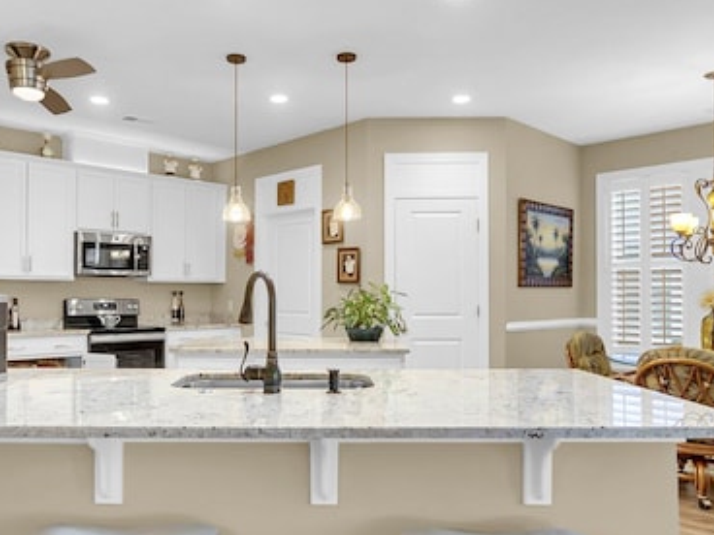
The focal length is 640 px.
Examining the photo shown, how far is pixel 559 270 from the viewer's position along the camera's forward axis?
6.00 metres

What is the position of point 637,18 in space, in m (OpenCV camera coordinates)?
(1.44, -1.29, 3.46)

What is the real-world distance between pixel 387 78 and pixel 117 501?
3257 millimetres

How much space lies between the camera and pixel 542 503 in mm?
1805

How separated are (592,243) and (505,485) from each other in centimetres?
491

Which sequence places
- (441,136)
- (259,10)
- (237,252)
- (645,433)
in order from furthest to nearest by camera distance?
(237,252) > (441,136) > (259,10) > (645,433)

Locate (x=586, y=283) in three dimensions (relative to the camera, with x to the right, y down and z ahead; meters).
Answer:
(2.20, 0.16, 6.33)

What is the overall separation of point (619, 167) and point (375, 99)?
2732 mm

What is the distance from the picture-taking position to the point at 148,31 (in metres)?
3.39

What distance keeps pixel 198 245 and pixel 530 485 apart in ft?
16.0

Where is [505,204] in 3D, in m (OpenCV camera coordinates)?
(1.18, -0.51, 5.26)

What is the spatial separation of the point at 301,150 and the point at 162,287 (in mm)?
1988

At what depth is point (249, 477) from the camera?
1772mm

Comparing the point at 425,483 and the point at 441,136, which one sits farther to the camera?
the point at 441,136

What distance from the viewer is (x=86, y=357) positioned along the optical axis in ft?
16.1

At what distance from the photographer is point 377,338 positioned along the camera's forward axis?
163 inches

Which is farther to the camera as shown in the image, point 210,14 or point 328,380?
point 210,14

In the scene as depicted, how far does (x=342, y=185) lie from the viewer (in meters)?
5.36

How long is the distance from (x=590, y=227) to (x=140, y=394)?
17.8 feet

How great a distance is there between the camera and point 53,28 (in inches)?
129

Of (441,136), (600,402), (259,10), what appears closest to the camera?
(600,402)

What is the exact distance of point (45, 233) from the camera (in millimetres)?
4921
